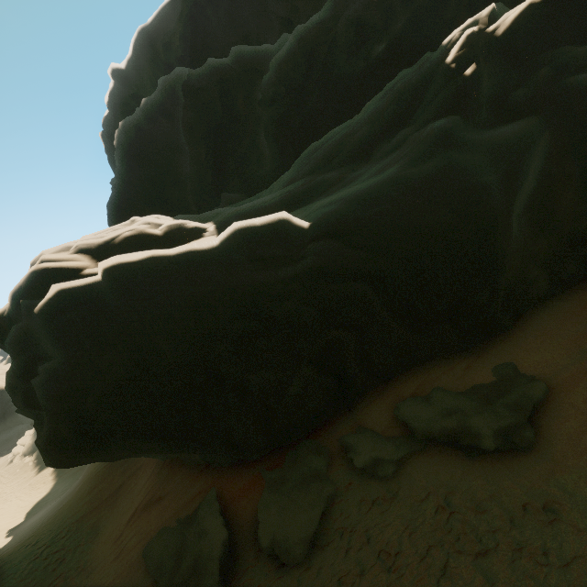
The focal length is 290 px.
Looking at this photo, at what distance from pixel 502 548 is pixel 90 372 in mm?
10031

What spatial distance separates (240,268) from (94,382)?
16.3 feet

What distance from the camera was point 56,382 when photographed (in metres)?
7.65

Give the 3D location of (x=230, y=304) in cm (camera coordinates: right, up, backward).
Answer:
(-173, -29, -807)

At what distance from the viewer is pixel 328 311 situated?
9.41 metres

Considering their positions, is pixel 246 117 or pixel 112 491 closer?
pixel 112 491

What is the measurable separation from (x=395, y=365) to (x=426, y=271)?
11.5ft

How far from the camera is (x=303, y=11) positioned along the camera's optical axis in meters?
41.2

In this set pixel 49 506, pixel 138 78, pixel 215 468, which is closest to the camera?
pixel 215 468

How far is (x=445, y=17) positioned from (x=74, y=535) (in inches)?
1197

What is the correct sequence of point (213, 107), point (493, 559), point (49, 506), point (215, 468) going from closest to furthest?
point (493, 559)
point (215, 468)
point (49, 506)
point (213, 107)

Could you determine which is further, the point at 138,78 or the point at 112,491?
the point at 138,78

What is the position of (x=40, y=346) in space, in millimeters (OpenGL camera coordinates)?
(-7284, -1520, -8461)

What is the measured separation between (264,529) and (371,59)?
24300 mm

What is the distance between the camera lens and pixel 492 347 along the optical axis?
8875 millimetres

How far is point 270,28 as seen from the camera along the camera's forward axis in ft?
128

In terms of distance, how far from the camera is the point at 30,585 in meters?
11.2

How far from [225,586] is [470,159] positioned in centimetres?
1257

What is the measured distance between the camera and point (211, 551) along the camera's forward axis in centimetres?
779

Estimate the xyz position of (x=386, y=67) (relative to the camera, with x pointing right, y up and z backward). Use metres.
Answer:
(5.54, 13.44, -17.45)

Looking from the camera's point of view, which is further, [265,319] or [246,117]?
[246,117]

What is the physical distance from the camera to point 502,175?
7.51 m

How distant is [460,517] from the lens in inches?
251
